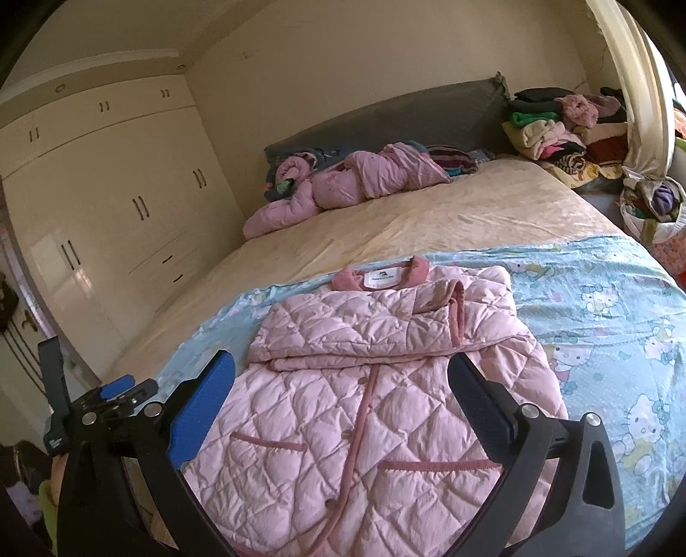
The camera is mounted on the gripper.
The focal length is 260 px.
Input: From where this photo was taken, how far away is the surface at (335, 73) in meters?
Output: 1.76
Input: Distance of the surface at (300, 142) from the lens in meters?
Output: 2.09
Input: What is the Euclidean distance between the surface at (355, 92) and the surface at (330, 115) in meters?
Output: 0.31
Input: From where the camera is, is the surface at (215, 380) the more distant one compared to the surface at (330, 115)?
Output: no
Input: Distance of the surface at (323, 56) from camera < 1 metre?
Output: no
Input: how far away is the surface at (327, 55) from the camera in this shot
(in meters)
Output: 1.67
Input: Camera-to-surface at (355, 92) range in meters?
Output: 1.82
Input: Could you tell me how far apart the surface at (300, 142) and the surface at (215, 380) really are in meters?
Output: 2.38
